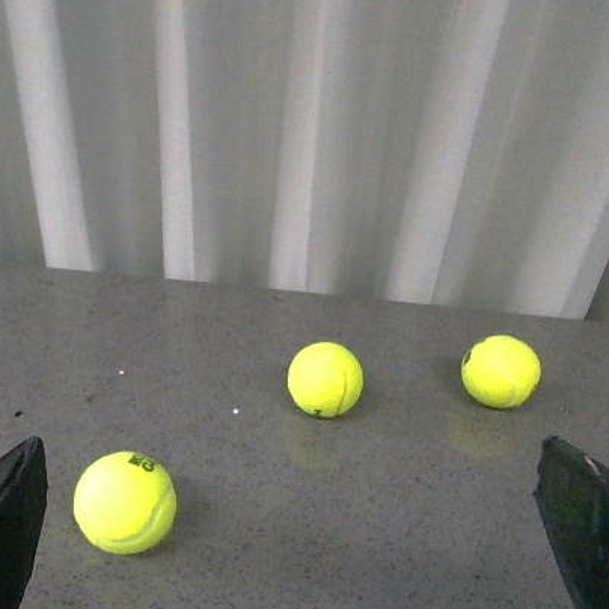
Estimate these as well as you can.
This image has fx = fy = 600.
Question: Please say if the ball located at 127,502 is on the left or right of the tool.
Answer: left

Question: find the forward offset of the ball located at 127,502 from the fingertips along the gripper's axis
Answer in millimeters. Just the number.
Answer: 196

